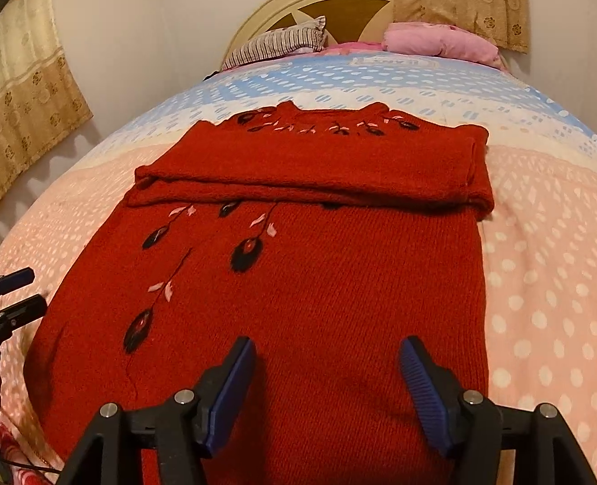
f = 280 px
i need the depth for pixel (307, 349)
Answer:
Roughly 11.9 cm from the viewpoint.
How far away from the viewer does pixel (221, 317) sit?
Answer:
14.1 cm or so.
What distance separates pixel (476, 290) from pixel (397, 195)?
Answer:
Just about 8.3 cm.
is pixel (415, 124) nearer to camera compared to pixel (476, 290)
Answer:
No.
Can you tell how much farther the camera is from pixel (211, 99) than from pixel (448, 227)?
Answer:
53.2 cm behind.
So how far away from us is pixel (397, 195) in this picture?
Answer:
17.7 cm or so.
